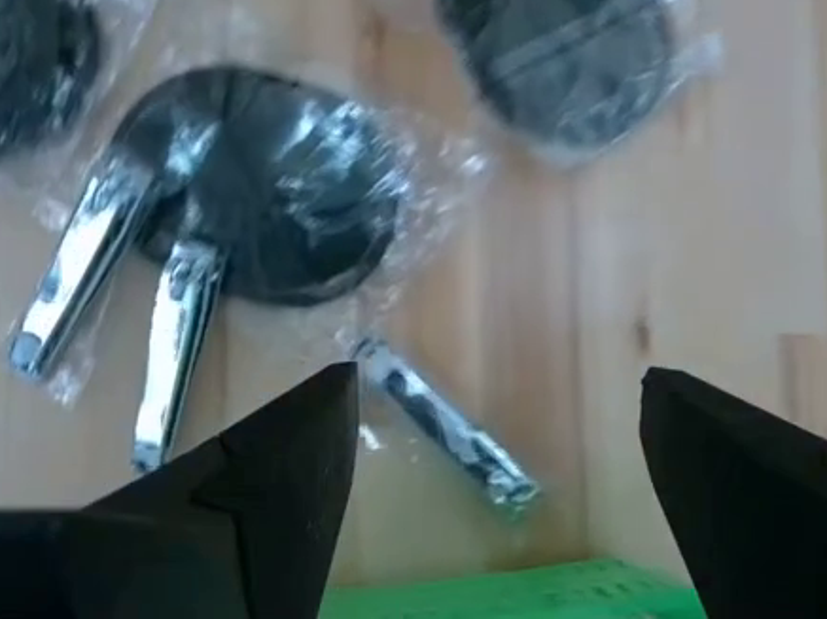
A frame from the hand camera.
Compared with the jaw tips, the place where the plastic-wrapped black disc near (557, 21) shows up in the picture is higher.
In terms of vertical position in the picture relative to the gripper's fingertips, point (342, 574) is further down.
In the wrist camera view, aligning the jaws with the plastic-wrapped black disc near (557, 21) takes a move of 30 mm to the right and 65 mm up.
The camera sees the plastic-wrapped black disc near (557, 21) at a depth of 214 mm.
